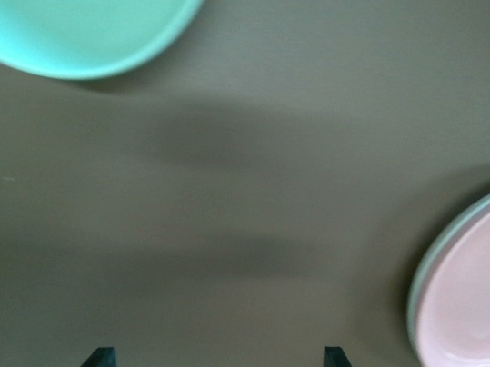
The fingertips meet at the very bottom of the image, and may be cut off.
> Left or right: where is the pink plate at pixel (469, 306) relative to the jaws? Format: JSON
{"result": "right"}
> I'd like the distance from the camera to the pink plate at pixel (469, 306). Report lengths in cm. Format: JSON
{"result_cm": 29.3}
